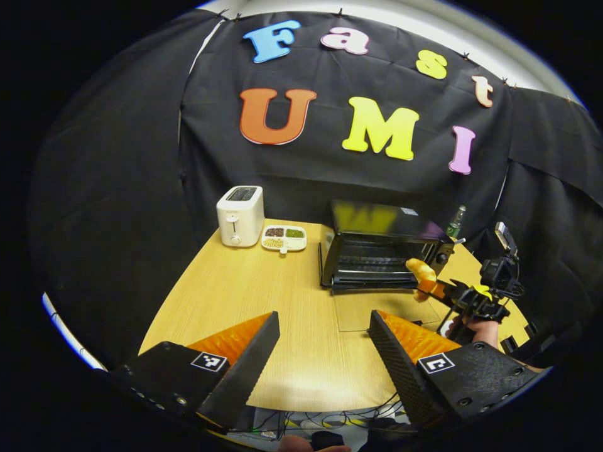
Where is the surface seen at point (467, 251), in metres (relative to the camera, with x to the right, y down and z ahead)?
(0.732, 0.126, 0.665)

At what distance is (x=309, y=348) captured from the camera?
32.4 centimetres

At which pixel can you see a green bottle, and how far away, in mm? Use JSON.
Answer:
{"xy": [456, 221], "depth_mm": 650}

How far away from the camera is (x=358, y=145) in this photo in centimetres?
74.9

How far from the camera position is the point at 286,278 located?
51.2cm

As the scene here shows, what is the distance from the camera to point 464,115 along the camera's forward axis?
605 millimetres

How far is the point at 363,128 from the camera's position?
71.6 centimetres

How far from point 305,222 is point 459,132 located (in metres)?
0.931

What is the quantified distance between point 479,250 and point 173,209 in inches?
66.76

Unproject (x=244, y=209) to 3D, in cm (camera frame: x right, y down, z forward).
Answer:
(-16.2, -5.3, 55.0)

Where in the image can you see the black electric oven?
(379, 248)

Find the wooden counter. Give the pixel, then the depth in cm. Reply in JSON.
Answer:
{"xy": [232, 295], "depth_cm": 43.3}

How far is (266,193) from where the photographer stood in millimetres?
830

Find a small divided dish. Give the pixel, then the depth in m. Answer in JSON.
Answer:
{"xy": [284, 238], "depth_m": 0.663}

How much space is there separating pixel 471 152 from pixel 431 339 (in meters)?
1.105

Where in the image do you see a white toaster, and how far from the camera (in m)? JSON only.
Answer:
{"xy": [240, 216], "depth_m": 0.554}

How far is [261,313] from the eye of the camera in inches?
15.59

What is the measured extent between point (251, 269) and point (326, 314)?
244mm

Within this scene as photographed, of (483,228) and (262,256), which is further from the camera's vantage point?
(483,228)

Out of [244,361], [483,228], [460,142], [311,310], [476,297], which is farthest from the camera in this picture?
[483,228]

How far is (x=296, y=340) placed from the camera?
0.341 meters

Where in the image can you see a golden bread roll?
(421,272)

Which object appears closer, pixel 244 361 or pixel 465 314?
pixel 244 361
